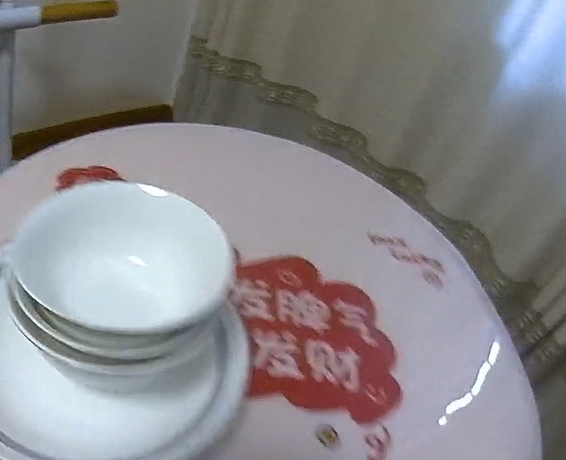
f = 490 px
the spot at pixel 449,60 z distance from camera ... 42.6in
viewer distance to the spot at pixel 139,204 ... 13.6in
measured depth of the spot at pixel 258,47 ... 57.5in
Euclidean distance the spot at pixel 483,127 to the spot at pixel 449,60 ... 7.0in
